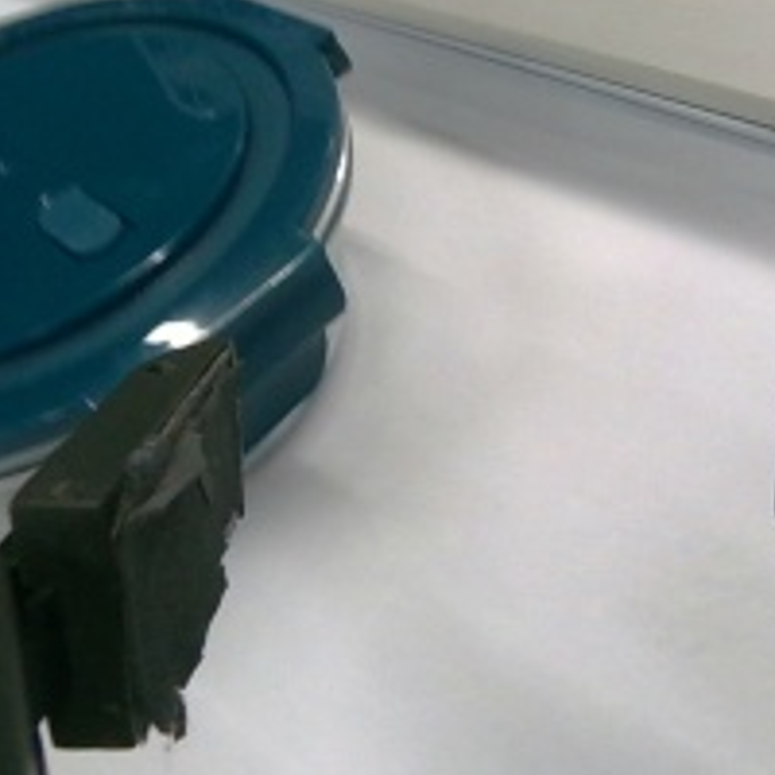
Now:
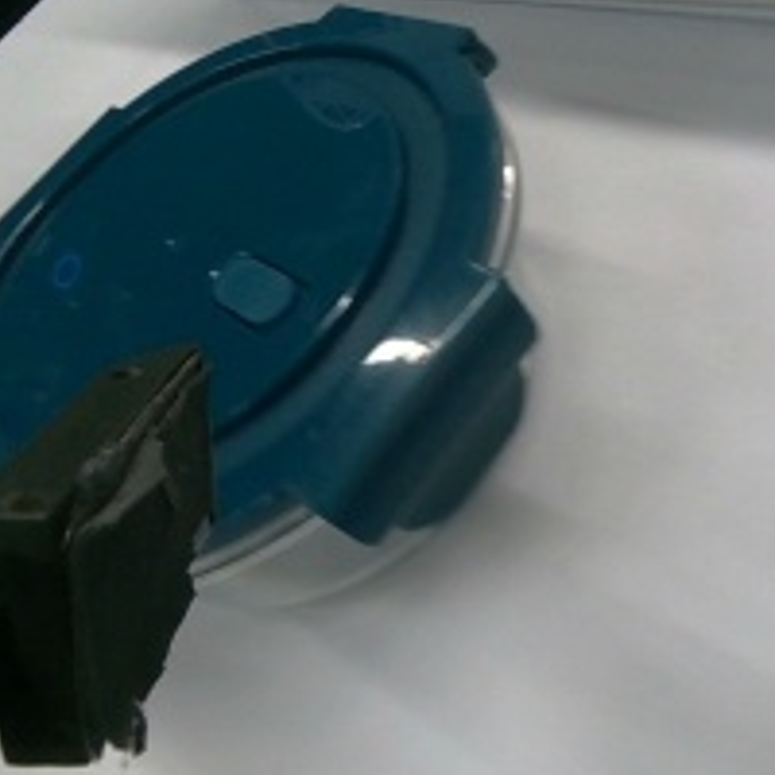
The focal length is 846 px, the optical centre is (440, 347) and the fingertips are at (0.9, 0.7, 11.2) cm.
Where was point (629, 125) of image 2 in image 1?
[455, 153]
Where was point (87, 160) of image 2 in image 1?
out of view
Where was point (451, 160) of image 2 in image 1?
[292, 140]
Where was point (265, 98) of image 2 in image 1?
[121, 52]
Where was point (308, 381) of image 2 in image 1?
[119, 314]
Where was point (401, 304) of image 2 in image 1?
[222, 256]
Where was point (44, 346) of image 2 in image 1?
out of view
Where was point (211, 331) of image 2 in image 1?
[29, 253]
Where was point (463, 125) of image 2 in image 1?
[308, 112]
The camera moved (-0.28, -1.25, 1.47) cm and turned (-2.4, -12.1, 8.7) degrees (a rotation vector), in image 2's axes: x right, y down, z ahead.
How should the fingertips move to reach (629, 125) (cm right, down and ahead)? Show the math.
Same point in image 1: (455, 153)
Lens distortion: small
Corrected for the turn = (455, 153) rotated by (2.4, 12.1, -8.7) degrees = (604, 97)
Shift in y = 97 − 125 = -28 px
Pixels from centre = 97 − 347 = -250 px
Depth = (focal length × move down − pixels from centre × move ahead) ÷ shift = (846 × (-1.25) − (-250) × 1.47) ÷ (-28) = (-1057.5 − (-367.5)) ÷ (-28) = -690 ÷ (-28) = 24.6 cm
Right of the camera = (x − centre x) × depth ÷ focal length = (629 − 440) × 24.6 ÷ 846 = 5.5 cm
Down from the camera = (y − centre y) × depth ÷ focal length = (125 − 347) × 24.6 ÷ 846 = -6.5 cm
From the fingertips = (right, down, depth) − fingertips = (5.5, -6.5, 24.6) − (0.9, 0.7, 11.2) = (4.6, -7.2, 13.4) cm
If I closed now, would that point be between the fingertips? no
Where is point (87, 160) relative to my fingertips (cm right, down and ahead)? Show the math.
Same point in image 1: out of view, so can't triangulate
Estimated depth ≈ 22.0 cm
Right of the camera = (x − centre x) × depth ÷ focal length = (87 − 440) × 22.0 ÷ 846 = -9.2 cm
Down from the camera = (y − centre y) × depth ÷ focal length = (160 − 347) × 22.0 ÷ 846 = -4.9 cm
From the fingertips = (right, down, depth) − fingertips = (-9.2, -4.9, 22.0) − (0.9, 0.7, 11.2) = (-10.1, -5.6, 10.8) cm
If I closed now, would that point be between the fingertips? no
